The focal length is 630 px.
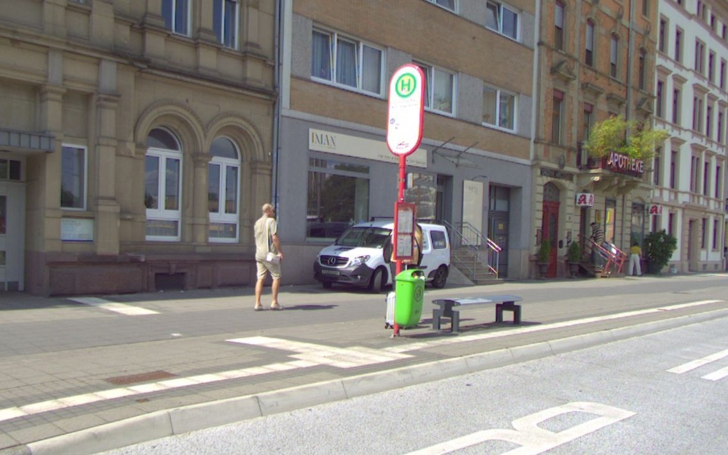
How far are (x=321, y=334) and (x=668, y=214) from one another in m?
34.4

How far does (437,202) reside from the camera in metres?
21.8

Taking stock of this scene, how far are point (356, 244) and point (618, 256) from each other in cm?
2092

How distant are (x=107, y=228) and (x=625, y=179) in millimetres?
25669

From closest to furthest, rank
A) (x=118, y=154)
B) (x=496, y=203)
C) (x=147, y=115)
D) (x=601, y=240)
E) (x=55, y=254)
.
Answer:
(x=55, y=254)
(x=118, y=154)
(x=147, y=115)
(x=496, y=203)
(x=601, y=240)

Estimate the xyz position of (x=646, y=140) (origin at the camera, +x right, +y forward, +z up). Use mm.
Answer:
(13048, 32247, 3891)

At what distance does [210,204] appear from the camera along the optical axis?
17.4 m

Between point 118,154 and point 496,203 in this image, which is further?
point 496,203

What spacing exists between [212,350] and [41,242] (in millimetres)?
6516

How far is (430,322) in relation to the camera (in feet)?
33.9

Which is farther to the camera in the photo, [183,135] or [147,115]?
[183,135]

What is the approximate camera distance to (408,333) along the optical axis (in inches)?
350

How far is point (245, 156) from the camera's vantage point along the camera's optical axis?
16.0 m

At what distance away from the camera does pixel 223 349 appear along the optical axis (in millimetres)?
7058

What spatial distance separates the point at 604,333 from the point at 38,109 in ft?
35.1

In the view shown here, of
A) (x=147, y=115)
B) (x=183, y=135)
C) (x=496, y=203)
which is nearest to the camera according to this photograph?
(x=147, y=115)

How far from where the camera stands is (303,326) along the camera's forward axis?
31.7 feet

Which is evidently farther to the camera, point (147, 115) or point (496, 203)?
point (496, 203)

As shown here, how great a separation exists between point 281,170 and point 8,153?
22.3ft

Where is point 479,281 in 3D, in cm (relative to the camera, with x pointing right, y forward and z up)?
(349, 2033, -162)

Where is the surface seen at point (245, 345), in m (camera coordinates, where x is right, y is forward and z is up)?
(-1.42, 7.37, -1.36)

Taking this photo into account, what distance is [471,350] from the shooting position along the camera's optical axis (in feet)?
24.4

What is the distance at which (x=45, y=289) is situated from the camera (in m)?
11.4
